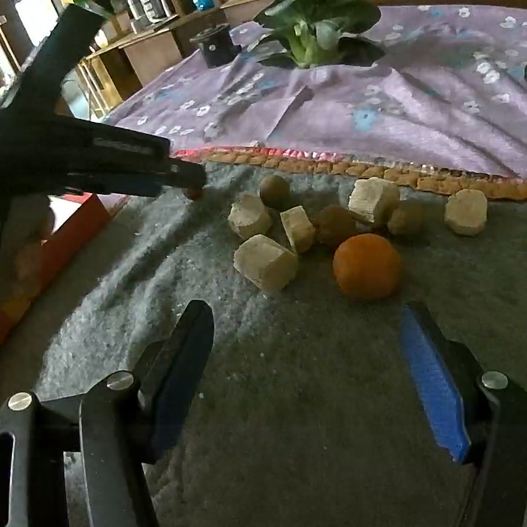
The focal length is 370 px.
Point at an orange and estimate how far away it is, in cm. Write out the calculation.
Position in the image: (368, 266)
Edge pixels: (333, 266), (401, 266)
Size in the image = 401 - 333 = 68 px
Actual size ≈ 3.4 cm
Distance from the camera = focal length · actual size / size in the image = 370 · 3.4 / 68 = 18.5 cm
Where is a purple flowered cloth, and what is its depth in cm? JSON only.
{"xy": [446, 97], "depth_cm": 31.1}
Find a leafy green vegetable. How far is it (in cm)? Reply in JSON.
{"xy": [318, 20], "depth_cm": 37.8}
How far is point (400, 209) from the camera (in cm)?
19.7
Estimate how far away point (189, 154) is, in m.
0.342
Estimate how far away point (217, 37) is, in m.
0.545
